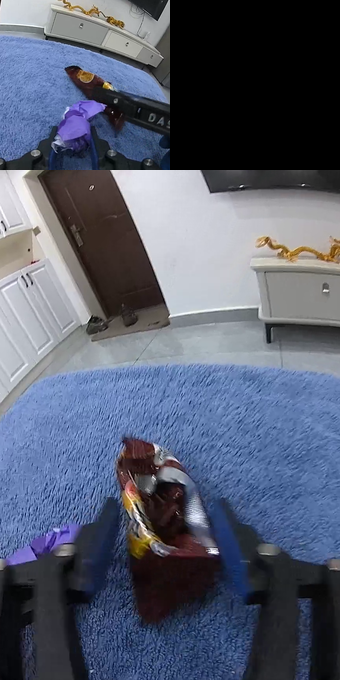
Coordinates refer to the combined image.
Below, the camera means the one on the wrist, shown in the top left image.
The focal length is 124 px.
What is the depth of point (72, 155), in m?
0.118
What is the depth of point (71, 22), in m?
1.054
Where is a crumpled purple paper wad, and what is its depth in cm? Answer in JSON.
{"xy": [76, 125], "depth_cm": 10.3}
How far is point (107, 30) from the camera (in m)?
1.182
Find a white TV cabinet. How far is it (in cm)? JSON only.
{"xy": [106, 32], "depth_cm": 120.6}
